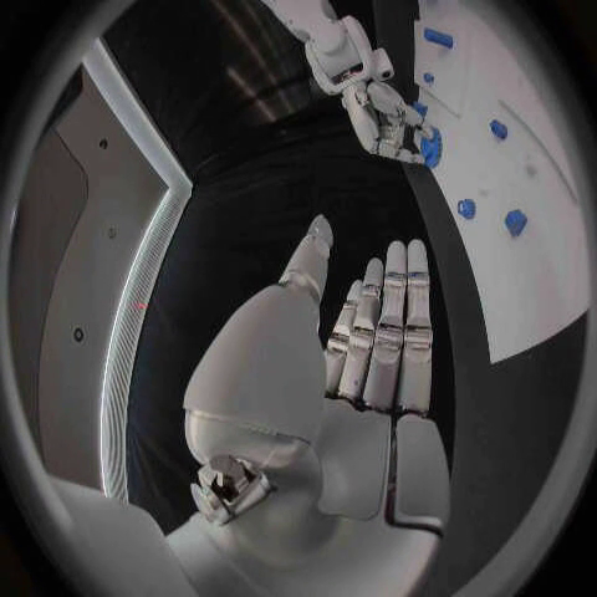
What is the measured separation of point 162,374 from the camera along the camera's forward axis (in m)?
0.77

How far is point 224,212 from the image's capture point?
1037mm

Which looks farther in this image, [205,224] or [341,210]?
[205,224]

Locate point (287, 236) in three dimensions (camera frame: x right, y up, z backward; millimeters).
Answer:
(-67, 248, -818)

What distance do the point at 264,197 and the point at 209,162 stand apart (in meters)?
0.79

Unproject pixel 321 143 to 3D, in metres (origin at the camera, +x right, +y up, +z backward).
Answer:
(0.143, 0.894, -1.021)

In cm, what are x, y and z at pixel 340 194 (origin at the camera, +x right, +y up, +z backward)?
(20.3, 44.3, -81.9)

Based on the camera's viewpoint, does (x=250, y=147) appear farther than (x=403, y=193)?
Yes

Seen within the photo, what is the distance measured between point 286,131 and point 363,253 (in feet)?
3.44

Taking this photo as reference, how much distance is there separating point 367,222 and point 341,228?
4.96 inches

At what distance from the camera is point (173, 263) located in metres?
1.04

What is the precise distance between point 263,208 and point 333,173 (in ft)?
1.47

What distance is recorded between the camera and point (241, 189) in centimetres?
106.7

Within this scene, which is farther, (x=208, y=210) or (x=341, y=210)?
(x=208, y=210)

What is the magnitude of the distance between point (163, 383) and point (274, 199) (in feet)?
3.61

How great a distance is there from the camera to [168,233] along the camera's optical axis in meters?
1.14

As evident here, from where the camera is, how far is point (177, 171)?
111.4cm

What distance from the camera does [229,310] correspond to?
77.1 centimetres

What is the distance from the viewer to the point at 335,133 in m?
1.03

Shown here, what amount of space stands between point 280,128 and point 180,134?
2.752 ft

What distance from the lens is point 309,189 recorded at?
34.96 inches
